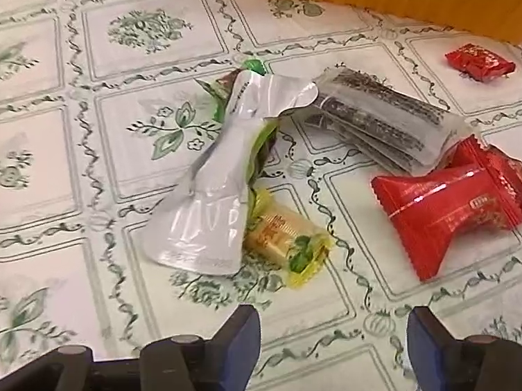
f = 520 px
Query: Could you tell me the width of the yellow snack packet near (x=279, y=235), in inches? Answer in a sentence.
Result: The estimated width of the yellow snack packet near (x=279, y=235) is 1 in.
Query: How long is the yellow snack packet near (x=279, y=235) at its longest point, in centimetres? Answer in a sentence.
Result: Measured end to end, the yellow snack packet near (x=279, y=235) is approximately 4 cm.
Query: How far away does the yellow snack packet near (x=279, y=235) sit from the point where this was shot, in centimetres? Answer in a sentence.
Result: In this image, the depth of the yellow snack packet near (x=279, y=235) is roughly 22 cm.
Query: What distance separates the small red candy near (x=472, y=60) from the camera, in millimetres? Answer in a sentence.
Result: The z-distance from the camera to the small red candy near (x=472, y=60) is 324 mm.
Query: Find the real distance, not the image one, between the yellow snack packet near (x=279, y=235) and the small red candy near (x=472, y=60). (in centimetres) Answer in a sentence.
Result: The real-world distance between the yellow snack packet near (x=279, y=235) and the small red candy near (x=472, y=60) is approximately 18 cm.
